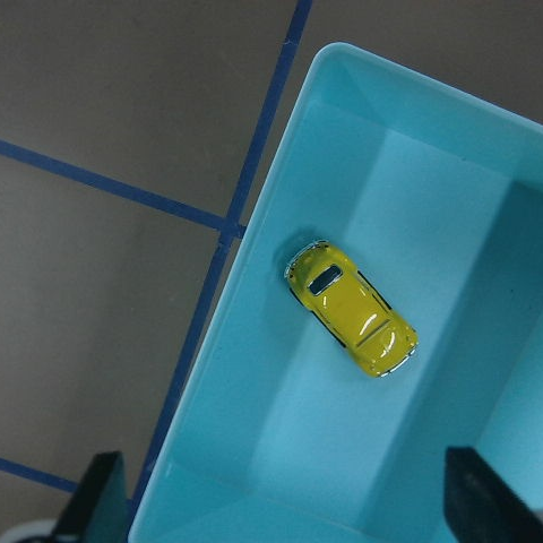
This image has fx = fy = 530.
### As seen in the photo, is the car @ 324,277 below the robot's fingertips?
No.

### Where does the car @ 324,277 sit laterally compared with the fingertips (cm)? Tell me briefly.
Measured left/right from the fingertips, the car @ 324,277 sits 4.3 centimeters right.

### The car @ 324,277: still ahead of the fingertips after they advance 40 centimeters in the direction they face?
no

